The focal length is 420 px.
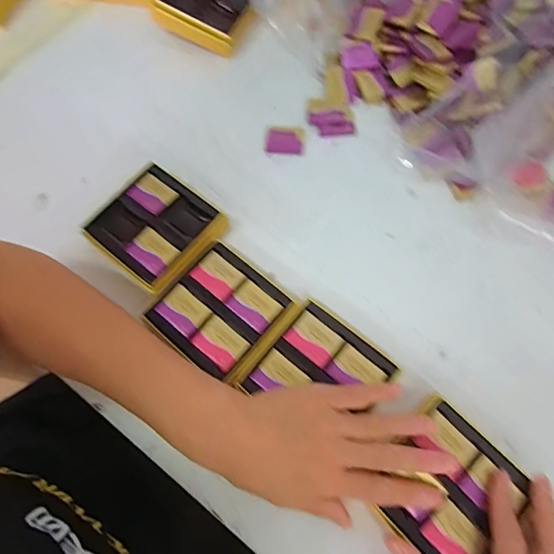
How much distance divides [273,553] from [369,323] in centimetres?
19.6

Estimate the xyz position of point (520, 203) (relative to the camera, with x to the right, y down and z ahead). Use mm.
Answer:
(233, -70, 399)

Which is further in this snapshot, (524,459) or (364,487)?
(524,459)

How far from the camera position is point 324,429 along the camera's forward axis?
0.920ft

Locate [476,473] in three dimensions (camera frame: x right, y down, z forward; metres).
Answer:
(0.146, 0.144, 0.305)

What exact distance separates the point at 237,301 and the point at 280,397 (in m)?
0.097

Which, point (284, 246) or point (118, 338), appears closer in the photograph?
point (118, 338)

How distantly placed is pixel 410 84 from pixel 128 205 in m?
0.322

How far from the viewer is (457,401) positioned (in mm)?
346

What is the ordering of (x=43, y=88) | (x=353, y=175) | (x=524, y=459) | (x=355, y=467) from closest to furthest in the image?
(x=355, y=467) < (x=524, y=459) < (x=353, y=175) < (x=43, y=88)

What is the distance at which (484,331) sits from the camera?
1.197ft

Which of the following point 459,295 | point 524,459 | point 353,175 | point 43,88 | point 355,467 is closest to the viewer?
point 355,467

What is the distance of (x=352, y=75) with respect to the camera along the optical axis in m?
0.463

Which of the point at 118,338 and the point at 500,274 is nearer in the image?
the point at 118,338

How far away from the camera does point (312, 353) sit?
340mm

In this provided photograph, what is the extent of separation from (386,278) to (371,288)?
1.8cm

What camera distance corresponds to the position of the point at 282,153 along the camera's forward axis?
0.443 m

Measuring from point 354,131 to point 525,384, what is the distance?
294 mm

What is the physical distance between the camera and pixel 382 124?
44.2 centimetres

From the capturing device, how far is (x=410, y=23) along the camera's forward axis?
1.462 ft

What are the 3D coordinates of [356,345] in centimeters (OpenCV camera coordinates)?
(6.5, 5.6, 34.2)

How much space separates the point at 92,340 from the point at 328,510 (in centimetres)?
20.7

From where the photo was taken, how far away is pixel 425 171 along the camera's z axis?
1.384 feet
